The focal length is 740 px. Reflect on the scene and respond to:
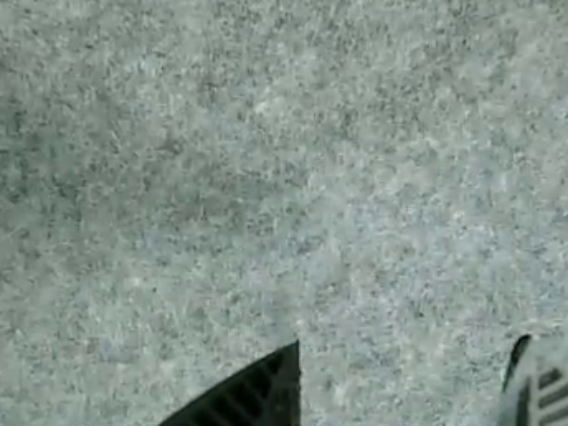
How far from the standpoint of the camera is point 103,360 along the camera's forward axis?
0.662ft

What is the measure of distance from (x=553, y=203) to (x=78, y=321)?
125mm

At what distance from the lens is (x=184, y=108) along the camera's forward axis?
184 mm

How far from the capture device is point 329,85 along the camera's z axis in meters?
0.178

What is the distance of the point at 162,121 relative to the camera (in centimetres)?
18.6

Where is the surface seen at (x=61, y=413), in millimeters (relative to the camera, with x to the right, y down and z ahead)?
(-61, 55, 207)

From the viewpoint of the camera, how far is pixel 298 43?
0.178 m

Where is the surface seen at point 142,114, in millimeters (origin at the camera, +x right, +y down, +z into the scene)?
(-34, -24, 186)

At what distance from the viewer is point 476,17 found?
0.170 m

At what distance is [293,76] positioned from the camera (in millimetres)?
179

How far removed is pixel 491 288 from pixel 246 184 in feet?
0.217

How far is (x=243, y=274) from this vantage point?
0.191 m

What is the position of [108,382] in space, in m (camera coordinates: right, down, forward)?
(-0.047, 0.046, 0.203)

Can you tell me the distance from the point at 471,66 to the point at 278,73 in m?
0.045

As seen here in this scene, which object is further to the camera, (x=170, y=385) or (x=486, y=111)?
(x=170, y=385)

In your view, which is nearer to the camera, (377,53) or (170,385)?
(377,53)

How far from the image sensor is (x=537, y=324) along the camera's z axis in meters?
0.182

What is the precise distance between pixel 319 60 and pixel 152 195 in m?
0.053

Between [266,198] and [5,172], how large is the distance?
66 mm

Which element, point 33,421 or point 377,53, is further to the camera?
point 33,421
